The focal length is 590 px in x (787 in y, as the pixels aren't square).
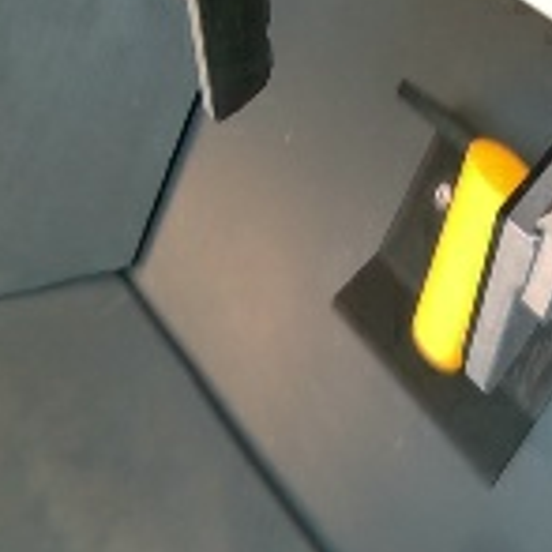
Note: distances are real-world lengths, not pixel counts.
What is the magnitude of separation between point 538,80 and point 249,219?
0.20m

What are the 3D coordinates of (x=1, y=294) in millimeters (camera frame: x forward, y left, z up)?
(496, 223, -12)

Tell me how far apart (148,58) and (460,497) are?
309 mm

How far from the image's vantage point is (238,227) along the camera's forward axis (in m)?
0.43

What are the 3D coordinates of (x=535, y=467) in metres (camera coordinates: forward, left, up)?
(0.315, -0.146, -0.081)

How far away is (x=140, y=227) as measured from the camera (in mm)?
475

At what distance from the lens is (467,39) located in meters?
0.33

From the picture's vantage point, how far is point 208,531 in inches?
15.71

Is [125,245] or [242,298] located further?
[125,245]

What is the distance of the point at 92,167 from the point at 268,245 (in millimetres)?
147

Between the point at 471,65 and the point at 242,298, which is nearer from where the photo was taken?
the point at 471,65

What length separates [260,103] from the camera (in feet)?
1.37

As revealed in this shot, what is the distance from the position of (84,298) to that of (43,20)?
0.16 m

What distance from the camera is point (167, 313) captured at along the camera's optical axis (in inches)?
18.59

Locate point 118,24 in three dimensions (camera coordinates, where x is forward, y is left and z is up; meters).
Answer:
(0.423, 0.109, 0.131)

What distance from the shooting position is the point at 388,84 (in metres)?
0.36

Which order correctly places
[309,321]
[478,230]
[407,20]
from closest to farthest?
[478,230] → [407,20] → [309,321]

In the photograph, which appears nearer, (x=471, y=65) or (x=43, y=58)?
(x=471, y=65)

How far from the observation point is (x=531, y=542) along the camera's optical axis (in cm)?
31.7

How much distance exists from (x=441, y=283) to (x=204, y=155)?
0.22 meters

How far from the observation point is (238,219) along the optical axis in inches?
16.95

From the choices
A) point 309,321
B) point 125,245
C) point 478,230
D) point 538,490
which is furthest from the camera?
point 125,245

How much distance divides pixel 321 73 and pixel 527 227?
0.30m
